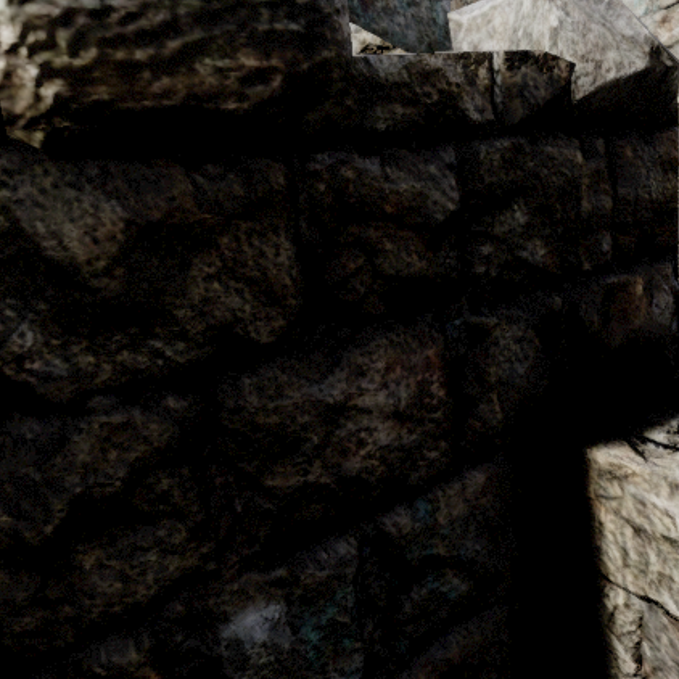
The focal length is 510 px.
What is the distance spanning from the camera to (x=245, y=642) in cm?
126

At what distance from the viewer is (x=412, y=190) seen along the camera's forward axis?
1.28m

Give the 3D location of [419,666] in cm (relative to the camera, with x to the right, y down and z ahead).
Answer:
(24, 93, 152)

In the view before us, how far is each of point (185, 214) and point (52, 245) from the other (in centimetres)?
24

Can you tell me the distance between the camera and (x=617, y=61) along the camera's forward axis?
1.47 meters

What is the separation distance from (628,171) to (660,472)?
3.28 ft

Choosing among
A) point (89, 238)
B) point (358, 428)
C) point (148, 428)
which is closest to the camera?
point (89, 238)

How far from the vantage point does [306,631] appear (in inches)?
52.3

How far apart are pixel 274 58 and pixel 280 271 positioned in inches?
17.0

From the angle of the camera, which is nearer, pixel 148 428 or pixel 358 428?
pixel 148 428

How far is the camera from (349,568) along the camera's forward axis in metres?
1.36

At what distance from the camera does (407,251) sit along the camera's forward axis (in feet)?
4.27

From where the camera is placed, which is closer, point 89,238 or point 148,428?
point 89,238

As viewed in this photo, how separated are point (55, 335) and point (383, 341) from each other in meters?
0.70

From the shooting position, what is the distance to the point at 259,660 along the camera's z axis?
1282 mm

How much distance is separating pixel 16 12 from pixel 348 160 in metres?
0.64

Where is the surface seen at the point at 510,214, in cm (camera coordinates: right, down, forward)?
(50, -37, 144)

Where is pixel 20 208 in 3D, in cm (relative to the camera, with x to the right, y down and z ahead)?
(-54, -23, 93)

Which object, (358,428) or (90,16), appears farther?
(358,428)

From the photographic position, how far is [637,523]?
1.48 m

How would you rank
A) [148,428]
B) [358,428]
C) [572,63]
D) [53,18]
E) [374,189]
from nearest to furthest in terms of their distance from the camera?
[53,18], [148,428], [374,189], [358,428], [572,63]

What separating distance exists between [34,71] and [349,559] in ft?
4.02

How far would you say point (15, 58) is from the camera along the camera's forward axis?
0.84m
